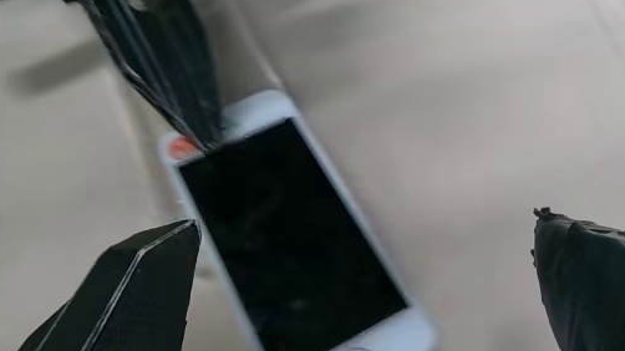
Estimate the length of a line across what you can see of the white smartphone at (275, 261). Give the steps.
True size: about 5.5 cm
Edge pixels: (226, 286), (364, 219)
Size in the image = sqrt((364 - 226)^2 + (286 - 219)^2) = 153 px
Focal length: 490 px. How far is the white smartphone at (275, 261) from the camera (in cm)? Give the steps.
Depth = focal length * true size / size in the image = 490 * 5.5 / 153 = 17.6 cm
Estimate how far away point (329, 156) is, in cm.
19.7
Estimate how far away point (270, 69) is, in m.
0.21
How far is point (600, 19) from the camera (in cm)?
24.8
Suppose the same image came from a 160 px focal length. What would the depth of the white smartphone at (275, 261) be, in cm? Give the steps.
Depth = focal length * true size / size in the image = 160 * 5.5 / 153 = 5.8 cm
